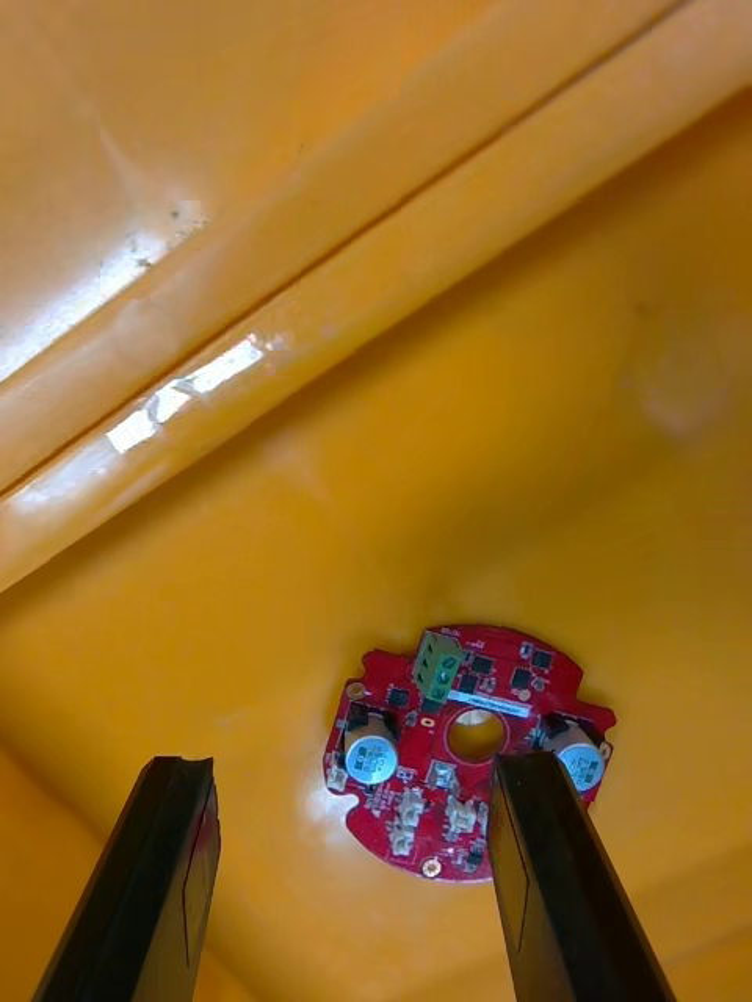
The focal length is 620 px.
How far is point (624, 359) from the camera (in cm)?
17.1
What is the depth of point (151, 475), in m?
0.115
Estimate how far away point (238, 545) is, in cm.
18.8
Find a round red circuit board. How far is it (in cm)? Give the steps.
Location: (461, 774)
Edges: (348, 827), (570, 659)
Apparent span = sqrt((570 - 348)^2 + (827 - 659)^2) = 278 px
Physical span: about 9.2 cm
Depth = focal length * physical span / apparent span = 620 * 9.2 / 278 = 20.5 cm
